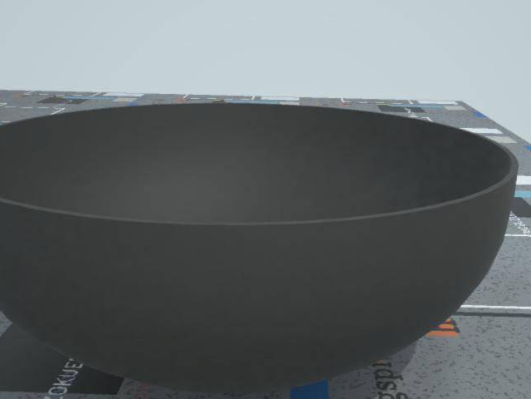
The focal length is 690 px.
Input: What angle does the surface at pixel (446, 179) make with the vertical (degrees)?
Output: 14
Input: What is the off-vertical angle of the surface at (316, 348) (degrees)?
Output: 30
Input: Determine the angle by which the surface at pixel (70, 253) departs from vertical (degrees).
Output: 1
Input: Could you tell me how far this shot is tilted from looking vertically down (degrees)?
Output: 74
